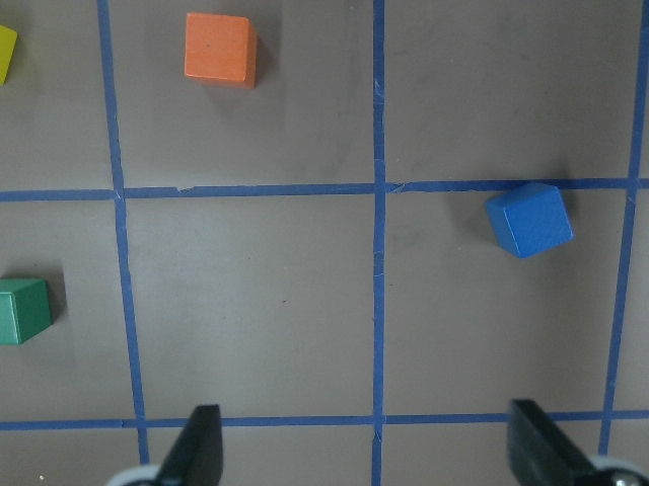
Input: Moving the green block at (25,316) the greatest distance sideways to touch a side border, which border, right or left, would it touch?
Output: right
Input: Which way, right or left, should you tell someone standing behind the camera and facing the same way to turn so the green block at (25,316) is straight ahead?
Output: left
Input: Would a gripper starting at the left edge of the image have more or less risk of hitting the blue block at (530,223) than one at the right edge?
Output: less
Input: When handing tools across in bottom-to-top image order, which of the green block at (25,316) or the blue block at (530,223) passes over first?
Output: the green block
